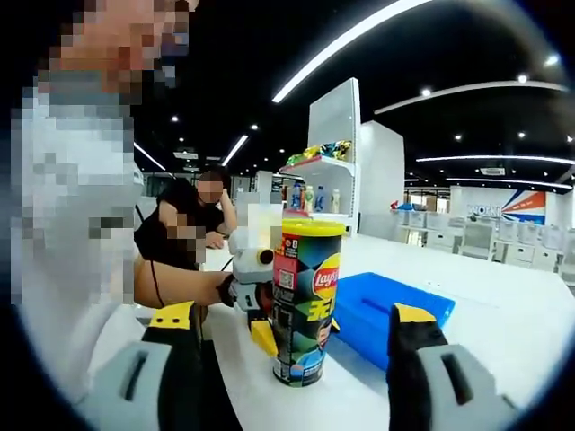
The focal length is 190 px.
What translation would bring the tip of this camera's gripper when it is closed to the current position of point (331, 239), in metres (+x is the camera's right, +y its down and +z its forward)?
(0.017, -0.036, 0.028)

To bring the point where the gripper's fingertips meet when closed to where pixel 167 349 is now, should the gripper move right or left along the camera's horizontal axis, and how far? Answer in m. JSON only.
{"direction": "left", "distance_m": 0.063}

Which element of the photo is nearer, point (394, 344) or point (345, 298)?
point (394, 344)

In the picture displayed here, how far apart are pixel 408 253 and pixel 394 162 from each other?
2.725 metres

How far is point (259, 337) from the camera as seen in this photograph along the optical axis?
0.552 feet

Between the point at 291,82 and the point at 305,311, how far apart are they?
8.211 ft

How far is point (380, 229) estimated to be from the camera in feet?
7.412

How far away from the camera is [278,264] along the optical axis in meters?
0.165

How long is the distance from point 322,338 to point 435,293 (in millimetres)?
441

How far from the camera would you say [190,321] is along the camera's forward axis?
0.239ft

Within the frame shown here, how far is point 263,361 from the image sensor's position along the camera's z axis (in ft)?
0.695

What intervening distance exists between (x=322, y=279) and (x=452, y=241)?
2419mm

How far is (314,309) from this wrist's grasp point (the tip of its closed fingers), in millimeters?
40

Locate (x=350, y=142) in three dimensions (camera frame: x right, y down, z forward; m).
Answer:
(0.397, -0.552, 1.294)

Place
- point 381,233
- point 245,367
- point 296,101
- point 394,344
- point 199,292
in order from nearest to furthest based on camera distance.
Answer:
point 394,344 → point 245,367 → point 199,292 → point 381,233 → point 296,101

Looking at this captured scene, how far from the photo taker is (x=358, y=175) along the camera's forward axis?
1.292 metres

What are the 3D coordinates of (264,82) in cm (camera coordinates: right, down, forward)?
(-49.7, -203.3, 230.6)

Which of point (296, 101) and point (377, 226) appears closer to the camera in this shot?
point (377, 226)

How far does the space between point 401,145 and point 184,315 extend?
3.973m

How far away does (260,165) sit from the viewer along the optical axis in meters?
5.729

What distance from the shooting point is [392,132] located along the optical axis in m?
2.981

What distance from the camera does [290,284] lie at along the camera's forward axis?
0.156 meters

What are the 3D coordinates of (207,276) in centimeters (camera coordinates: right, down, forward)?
(-16.6, 10.9, 30.7)

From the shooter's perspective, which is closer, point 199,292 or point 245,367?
point 245,367

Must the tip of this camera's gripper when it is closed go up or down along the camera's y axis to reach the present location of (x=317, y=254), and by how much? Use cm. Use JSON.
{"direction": "up", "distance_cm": 2.4}

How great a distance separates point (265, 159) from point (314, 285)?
5886 millimetres

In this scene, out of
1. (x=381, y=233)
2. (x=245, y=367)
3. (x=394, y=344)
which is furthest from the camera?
(x=381, y=233)
